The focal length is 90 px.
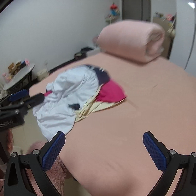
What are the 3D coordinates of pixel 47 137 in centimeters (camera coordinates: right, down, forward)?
(-21.3, 15.9, 32.0)

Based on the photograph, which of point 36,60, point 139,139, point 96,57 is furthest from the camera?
point 36,60

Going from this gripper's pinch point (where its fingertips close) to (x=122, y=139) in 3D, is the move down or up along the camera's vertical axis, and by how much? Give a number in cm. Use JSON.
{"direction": "down", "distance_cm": 10.2}

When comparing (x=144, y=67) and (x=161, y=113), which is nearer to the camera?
(x=161, y=113)

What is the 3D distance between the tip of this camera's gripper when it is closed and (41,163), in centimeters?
9.5

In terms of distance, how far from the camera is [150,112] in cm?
37.2

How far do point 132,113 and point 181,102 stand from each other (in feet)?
1.130

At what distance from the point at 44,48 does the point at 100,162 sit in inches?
71.73

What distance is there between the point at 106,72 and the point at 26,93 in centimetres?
40.8

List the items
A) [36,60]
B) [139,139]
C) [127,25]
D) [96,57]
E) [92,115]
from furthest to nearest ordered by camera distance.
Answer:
[36,60] > [96,57] > [127,25] > [92,115] > [139,139]

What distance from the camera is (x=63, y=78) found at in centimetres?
47.1

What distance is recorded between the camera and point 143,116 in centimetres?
36.3

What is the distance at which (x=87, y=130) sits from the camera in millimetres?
345

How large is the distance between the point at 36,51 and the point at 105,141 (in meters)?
1.759

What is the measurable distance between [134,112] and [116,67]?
0.434 m

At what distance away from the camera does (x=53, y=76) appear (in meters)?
0.687

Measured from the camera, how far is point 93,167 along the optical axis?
0.793ft

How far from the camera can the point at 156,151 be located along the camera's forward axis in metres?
0.067

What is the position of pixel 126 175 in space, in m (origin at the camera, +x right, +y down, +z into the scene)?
(0.083, 0.241, 0.208)

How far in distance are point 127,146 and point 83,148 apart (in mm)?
155

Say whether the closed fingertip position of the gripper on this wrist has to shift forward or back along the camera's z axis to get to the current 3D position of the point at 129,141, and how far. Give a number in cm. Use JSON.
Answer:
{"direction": "forward", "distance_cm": 16.6}

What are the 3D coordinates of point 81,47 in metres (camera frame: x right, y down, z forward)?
(-0.370, -1.111, 1.818)

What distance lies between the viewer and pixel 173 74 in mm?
601

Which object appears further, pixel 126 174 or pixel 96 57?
pixel 96 57

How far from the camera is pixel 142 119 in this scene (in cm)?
35.1

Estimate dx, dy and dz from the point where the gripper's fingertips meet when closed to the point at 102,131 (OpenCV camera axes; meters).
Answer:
(0.007, 0.081, 0.210)

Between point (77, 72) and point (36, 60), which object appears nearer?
point (77, 72)
